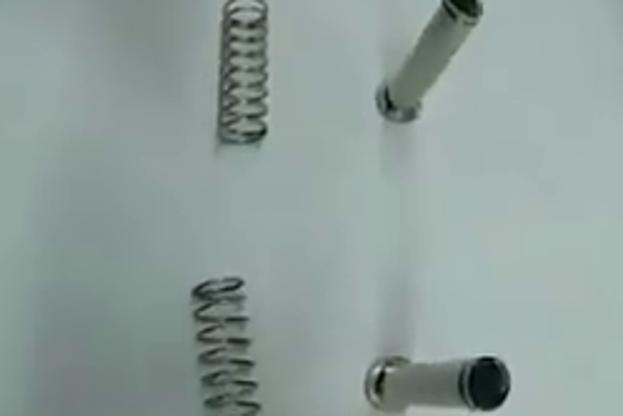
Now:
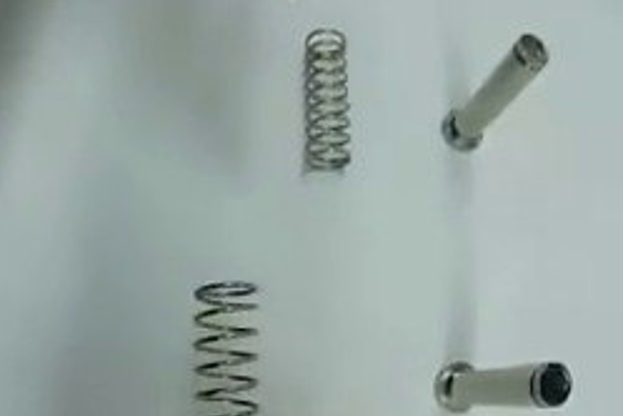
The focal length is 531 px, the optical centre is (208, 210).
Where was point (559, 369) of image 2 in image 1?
[494, 365]
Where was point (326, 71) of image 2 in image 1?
[243, 39]
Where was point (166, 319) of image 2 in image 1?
[68, 302]
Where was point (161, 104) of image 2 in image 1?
[72, 77]
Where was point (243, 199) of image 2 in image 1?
[153, 174]
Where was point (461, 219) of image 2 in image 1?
[396, 195]
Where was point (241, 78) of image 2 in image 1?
[157, 49]
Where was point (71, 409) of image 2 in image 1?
out of view
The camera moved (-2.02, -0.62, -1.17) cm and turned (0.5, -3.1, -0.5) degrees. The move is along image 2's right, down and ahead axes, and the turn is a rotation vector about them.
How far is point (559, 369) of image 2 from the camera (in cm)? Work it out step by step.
In image 1: (494, 365)
Lens distortion: too large to triangulate
Estimated depth ≈ 10.5 cm
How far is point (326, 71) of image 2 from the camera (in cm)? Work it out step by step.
In image 1: (243, 39)
Lens distortion: too large to triangulate
Estimated depth ≈ 19.3 cm
